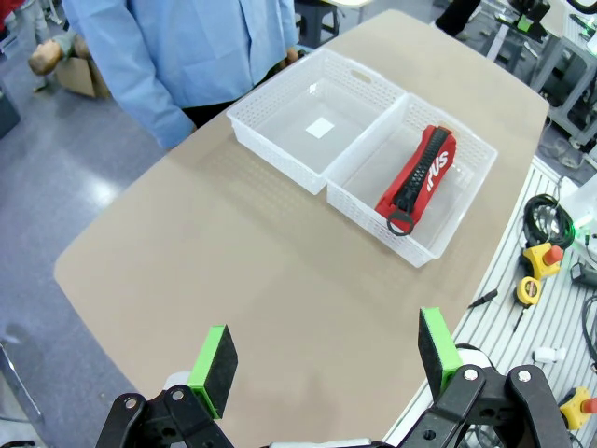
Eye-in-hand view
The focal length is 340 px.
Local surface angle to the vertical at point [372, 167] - 89°
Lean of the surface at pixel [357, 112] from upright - 89°
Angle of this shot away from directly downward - 27°
